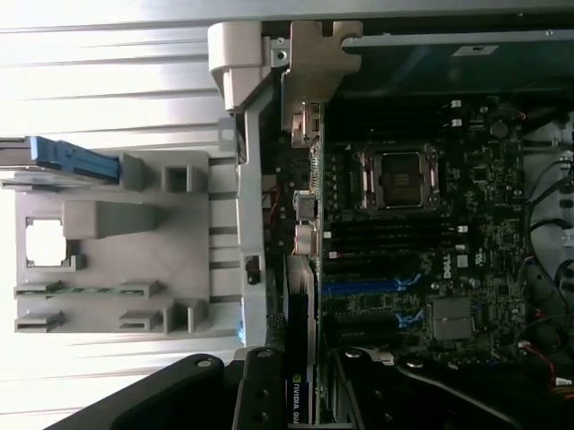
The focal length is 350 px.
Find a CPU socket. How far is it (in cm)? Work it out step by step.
Position in the image: (399, 174)
Edge pixels: (362, 178), (437, 176)
Size in the image = sqrt((437 - 362)^2 + (178 - 176)^2) = 75 px
Physical size: about 8.4 cm
Distance = focal length * physical size / size in the image = 350 * 8.4 / 75 = 39.2 cm
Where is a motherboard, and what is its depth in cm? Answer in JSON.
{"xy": [421, 253], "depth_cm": 39.3}
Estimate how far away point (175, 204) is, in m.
0.400
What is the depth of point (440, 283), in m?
0.395
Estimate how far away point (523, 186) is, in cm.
39.4
